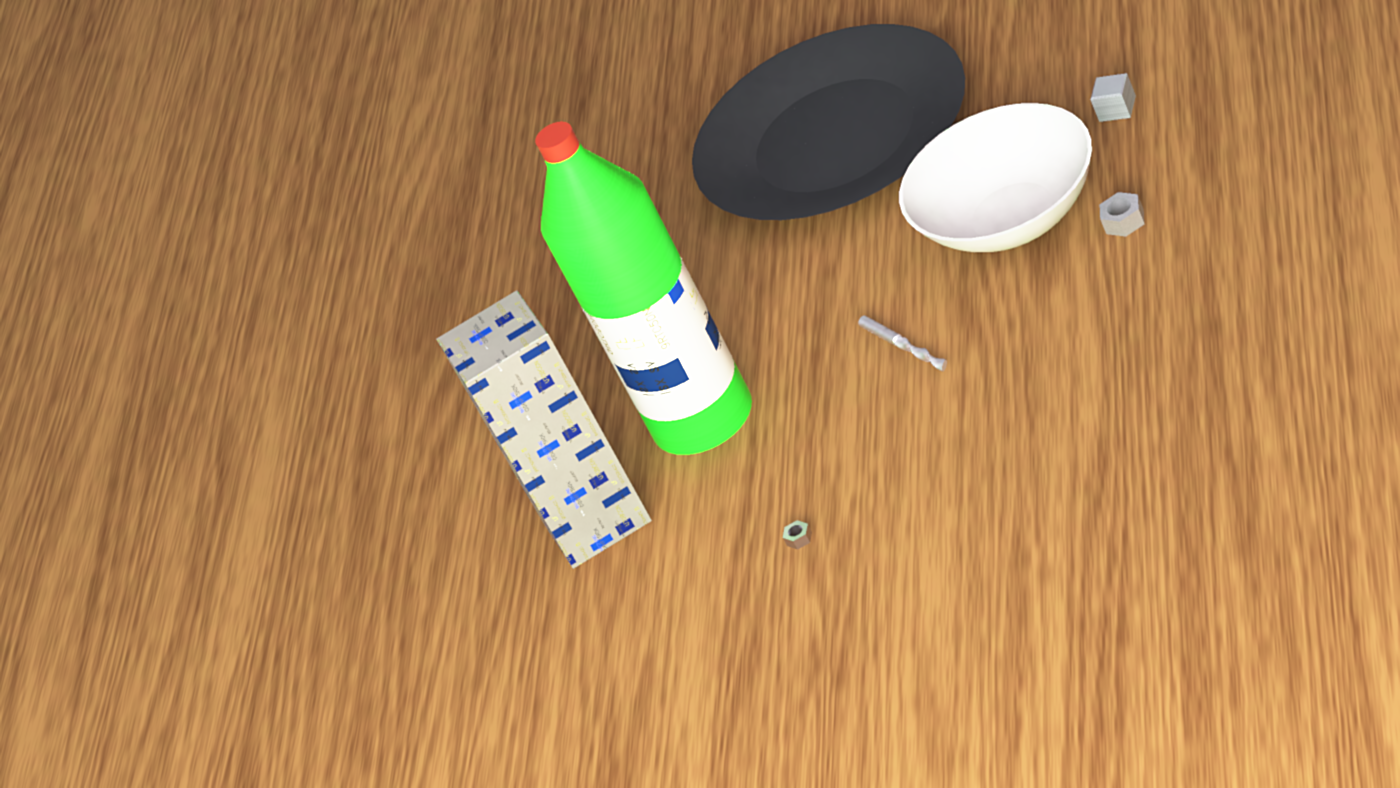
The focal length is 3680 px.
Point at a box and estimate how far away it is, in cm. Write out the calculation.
Position in the image: (544, 428)
Edges: (503, 453), (586, 405)
Size in the image = √((586 - 503)² + (453 - 405)²) = 96 px
Physical size ≈ 7.5 cm
Distance from the camera = focal length × physical size / size in the image = 3680 × 7.5 / 96 = 287.5 cm
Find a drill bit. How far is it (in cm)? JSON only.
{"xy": [900, 342], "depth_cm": 297.7}
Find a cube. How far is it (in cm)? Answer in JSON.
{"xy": [1113, 97], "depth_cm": 307.0}
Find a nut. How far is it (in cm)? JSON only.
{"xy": [797, 530], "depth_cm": 286.6}
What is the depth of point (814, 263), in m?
3.103
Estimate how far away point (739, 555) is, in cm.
287.7
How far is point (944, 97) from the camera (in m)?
3.174
